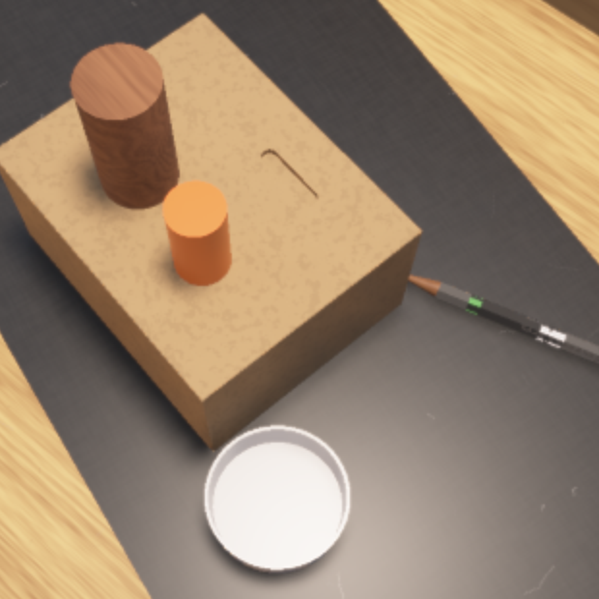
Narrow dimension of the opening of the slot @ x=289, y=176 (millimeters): 7
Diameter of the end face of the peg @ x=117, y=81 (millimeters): 35
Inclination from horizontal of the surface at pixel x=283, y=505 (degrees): 0
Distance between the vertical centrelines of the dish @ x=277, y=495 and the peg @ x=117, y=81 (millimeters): 144
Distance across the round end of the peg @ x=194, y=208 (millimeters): 25
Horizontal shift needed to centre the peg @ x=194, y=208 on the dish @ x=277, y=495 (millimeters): 95
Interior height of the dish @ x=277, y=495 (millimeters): 18
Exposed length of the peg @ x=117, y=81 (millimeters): 65
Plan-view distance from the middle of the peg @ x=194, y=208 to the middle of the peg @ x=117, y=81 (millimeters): 51
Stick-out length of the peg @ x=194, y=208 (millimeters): 43
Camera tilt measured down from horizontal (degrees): 65
